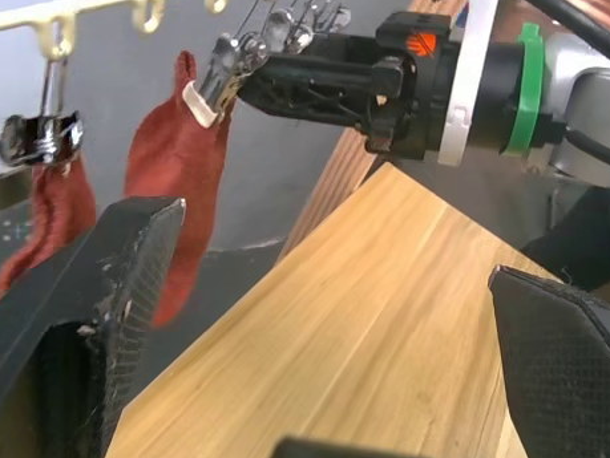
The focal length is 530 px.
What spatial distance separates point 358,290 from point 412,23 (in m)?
0.304

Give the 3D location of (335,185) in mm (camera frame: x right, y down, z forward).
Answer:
(34, -46, 563)

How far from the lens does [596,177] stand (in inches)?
8.29

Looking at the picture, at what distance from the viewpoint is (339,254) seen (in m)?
0.511

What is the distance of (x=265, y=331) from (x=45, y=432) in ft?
1.209

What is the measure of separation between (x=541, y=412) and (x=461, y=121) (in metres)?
0.146

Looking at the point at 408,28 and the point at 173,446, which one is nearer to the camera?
the point at 408,28

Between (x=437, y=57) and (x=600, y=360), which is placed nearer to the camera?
(x=600, y=360)

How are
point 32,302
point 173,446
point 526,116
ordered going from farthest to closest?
1. point 173,446
2. point 526,116
3. point 32,302

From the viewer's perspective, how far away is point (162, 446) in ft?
1.110

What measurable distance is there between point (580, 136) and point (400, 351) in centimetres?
27.1

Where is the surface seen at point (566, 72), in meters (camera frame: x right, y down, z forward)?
(0.101, -0.060, 0.200)

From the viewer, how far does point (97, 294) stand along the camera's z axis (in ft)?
0.211

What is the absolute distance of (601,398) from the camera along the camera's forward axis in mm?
69

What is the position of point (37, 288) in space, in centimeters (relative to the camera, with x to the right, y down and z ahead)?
(-3.3, 0.7, 6.5)

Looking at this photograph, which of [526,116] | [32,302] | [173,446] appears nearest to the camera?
[32,302]

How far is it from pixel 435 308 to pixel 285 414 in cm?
18.0

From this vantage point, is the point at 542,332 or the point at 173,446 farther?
the point at 173,446

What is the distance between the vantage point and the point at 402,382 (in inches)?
16.23

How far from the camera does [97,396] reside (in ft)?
0.209

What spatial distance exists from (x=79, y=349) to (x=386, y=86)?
16.2cm

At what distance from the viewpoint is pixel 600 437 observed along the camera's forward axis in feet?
0.224

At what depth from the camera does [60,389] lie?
6.3 cm
